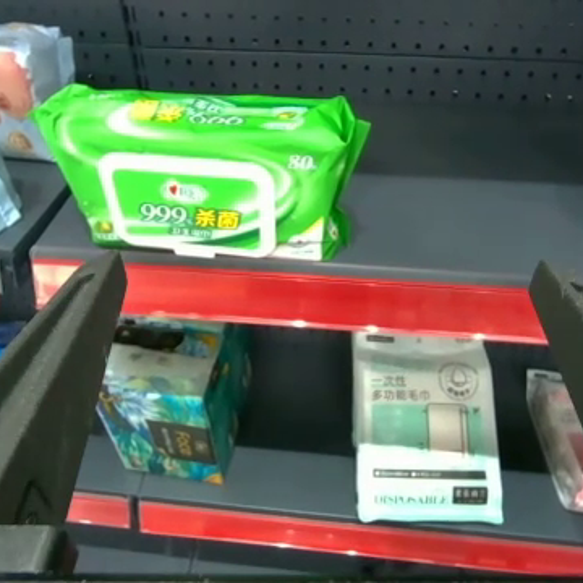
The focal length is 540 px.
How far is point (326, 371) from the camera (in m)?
0.79
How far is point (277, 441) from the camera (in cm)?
71.4
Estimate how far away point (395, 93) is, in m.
0.57
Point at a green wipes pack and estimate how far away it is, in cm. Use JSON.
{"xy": [208, 175], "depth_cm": 33.1}
